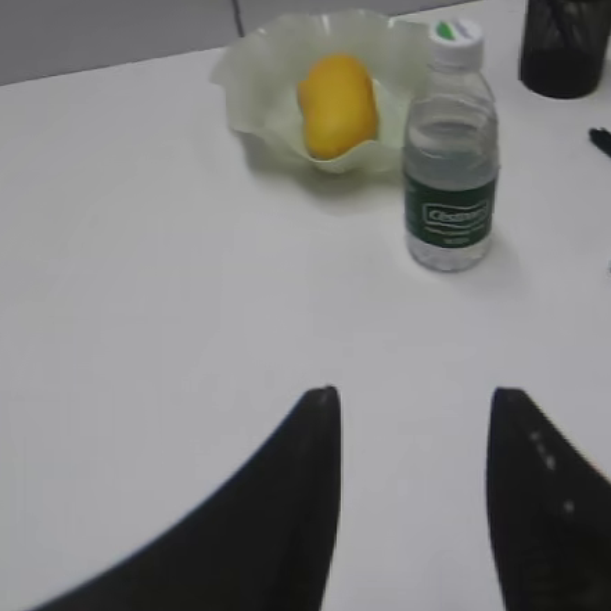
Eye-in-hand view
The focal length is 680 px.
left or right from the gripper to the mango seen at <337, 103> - left
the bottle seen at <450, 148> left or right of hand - right
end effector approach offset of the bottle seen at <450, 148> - 29.7cm
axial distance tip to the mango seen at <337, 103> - 43.4cm
